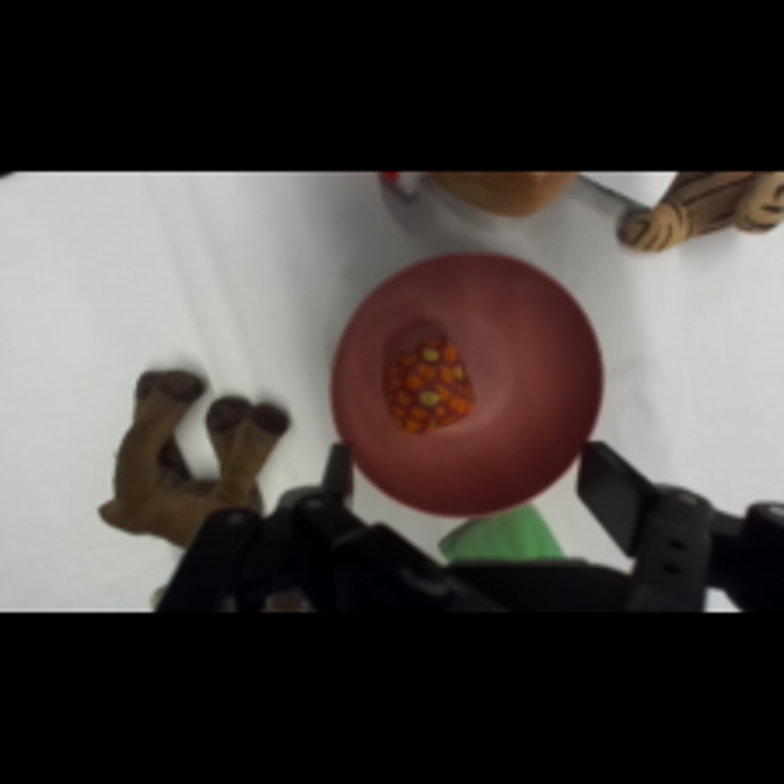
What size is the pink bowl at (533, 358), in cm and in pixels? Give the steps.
Real size ≈ 17.5 cm
Edges: (334, 386), (600, 386)
Size in the image = 600 - 334 = 266 px
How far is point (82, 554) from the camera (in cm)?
36.9
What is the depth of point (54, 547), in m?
0.368
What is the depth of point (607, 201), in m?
0.306
